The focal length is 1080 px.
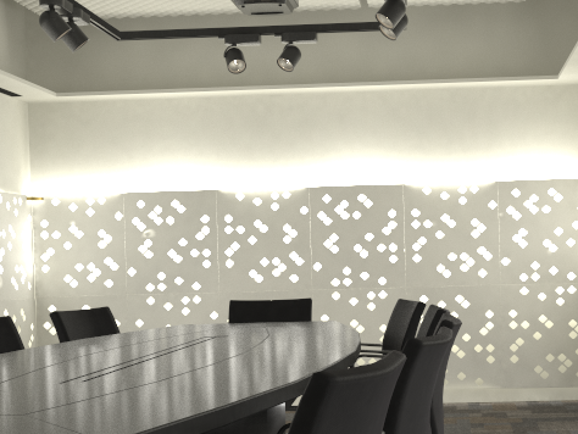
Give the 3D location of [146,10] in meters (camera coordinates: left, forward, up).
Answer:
(0.85, 6.79, 1.25)

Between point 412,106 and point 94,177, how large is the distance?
2.12 meters

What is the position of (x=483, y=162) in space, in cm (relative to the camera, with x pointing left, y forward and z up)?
(-124, 687, 35)

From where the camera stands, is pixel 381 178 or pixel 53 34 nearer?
pixel 53 34

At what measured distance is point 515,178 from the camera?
22.4 feet

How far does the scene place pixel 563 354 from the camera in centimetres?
661

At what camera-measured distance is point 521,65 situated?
6861 mm

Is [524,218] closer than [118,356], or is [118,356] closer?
[118,356]

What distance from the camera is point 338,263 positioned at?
22.5ft

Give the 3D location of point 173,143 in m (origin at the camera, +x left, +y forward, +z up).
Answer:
(0.74, 7.18, 0.47)

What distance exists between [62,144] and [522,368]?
10.9ft

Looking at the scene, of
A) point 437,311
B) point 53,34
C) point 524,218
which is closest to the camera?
point 437,311

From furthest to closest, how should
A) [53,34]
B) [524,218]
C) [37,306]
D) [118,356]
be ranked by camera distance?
[37,306] > [524,218] > [53,34] > [118,356]

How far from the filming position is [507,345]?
6.66 meters

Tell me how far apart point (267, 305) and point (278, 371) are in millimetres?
2641

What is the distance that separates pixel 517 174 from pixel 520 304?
833 millimetres

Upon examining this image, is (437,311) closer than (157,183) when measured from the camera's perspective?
Yes

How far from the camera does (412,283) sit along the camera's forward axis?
6767 mm

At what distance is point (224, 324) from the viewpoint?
5022 millimetres

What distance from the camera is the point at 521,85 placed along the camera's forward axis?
6.84 metres

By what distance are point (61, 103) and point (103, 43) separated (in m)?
0.47

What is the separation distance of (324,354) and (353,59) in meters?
4.05

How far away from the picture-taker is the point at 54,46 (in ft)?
24.0
